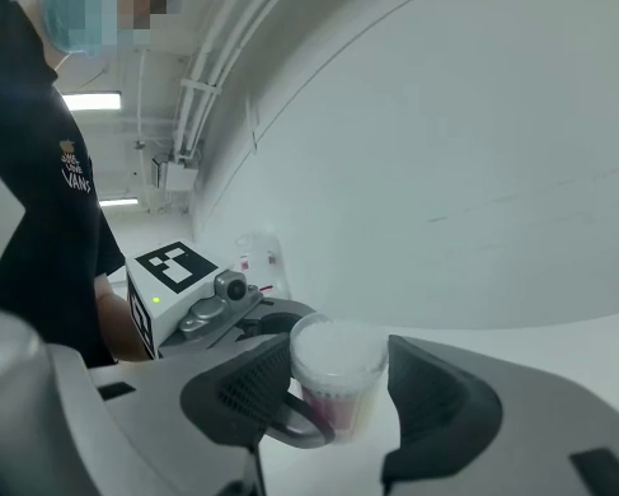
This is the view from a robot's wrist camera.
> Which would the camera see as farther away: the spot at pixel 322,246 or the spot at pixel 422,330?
The spot at pixel 322,246 is farther.
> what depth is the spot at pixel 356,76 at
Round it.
That's 0.76 m.
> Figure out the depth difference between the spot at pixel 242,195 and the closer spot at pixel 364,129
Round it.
The spot at pixel 242,195 is 1.14 m farther back.
